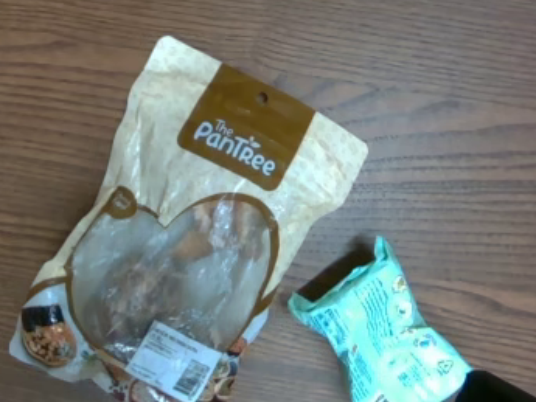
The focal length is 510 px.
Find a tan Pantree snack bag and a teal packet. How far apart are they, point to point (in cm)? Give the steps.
Tan Pantree snack bag: at (235, 165), depth ~ 30.5 cm
Teal packet: at (404, 367), depth ~ 31.1 cm
Gap across the image ~ 16.3 cm
Depth gap = 31.1 - 30.5 = 0.6 cm
Distance = sqrt(gap across the image**2 + depth gap**2) = sqrt(16.3**2 + 0.6**2) = 16.3 cm
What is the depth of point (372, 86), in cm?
33.4
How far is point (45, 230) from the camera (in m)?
0.344
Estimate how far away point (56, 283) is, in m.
0.313
